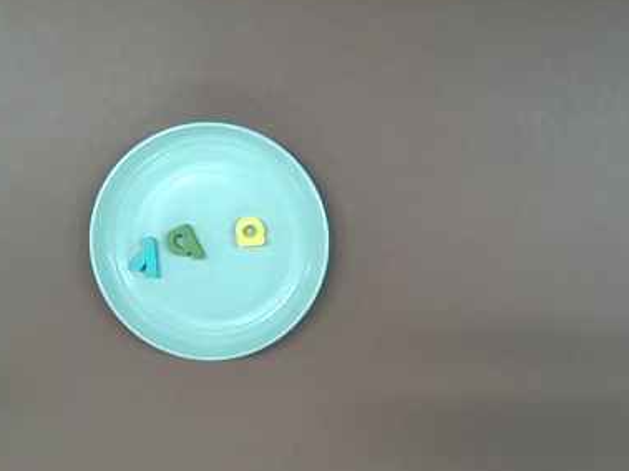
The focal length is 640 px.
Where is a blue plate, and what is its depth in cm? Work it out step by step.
Position in the image: (203, 178)
Endpoints: (90, 241), (327, 241)
Size in pixels = 327 - 90 = 237 px
Real size: about 19.8 cm
Distance = focal length * real size / size in pixels = 640 * 19.8 / 237 = 53.5 cm
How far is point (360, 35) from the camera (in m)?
0.535
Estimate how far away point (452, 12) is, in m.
0.532
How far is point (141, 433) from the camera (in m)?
0.585
